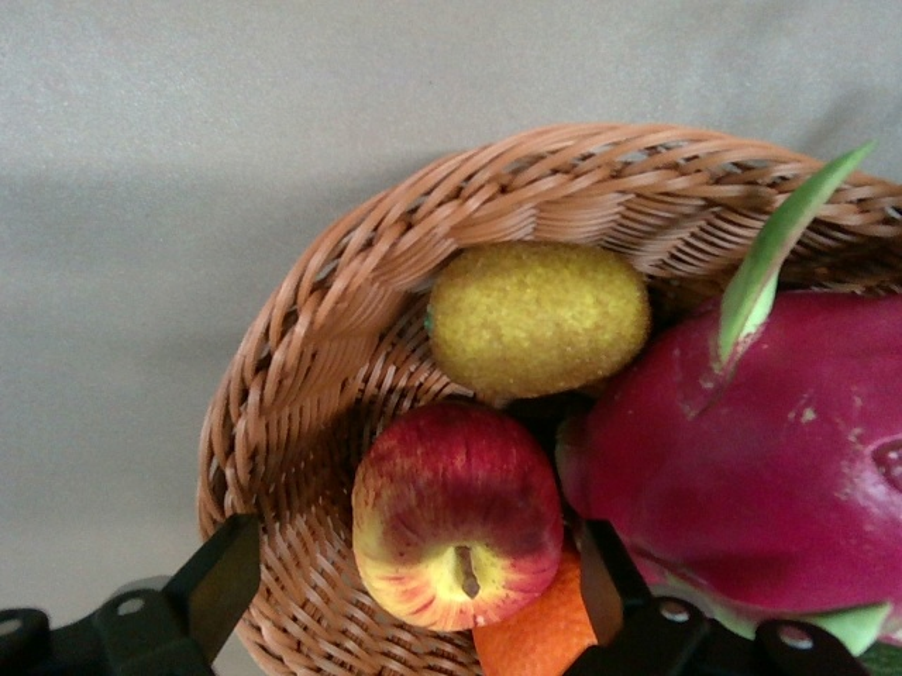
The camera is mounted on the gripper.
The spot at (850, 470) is 111 millimetres above the tabletop.
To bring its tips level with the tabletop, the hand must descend 70 millimetres.
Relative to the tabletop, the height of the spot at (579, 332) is 68 millimetres.
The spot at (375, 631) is 43 millimetres above the tabletop.
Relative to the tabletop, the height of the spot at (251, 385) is 65 millimetres.
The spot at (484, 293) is 64 millimetres above the tabletop.
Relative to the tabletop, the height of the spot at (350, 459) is 16 millimetres.
